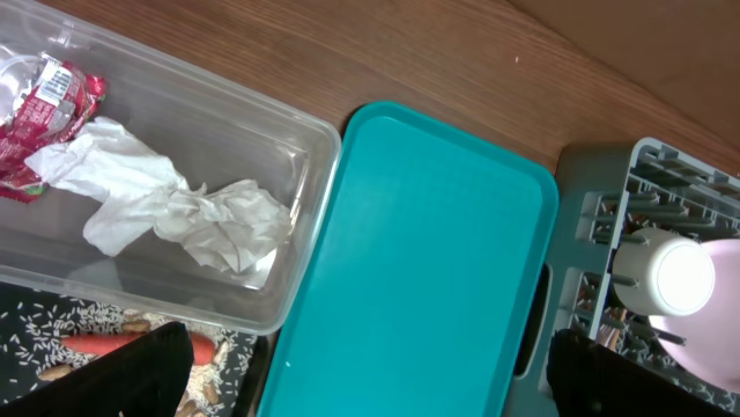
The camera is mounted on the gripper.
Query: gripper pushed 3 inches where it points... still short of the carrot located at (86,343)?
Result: yes
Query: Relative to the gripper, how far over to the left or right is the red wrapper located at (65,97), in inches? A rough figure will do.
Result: left by 10 inches
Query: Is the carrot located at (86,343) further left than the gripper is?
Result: yes
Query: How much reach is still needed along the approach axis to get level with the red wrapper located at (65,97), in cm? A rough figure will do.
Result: ~24 centimeters
